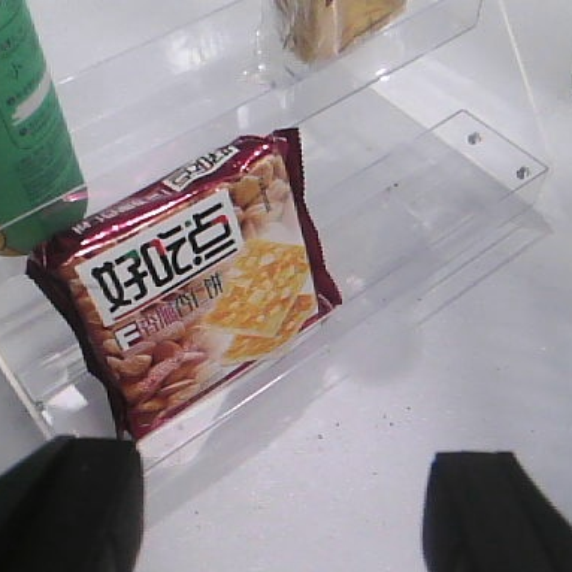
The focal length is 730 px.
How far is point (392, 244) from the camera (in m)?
0.486
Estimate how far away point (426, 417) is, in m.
0.412
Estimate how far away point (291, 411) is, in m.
0.415
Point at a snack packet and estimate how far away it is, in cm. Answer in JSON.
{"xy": [185, 283], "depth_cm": 35.1}
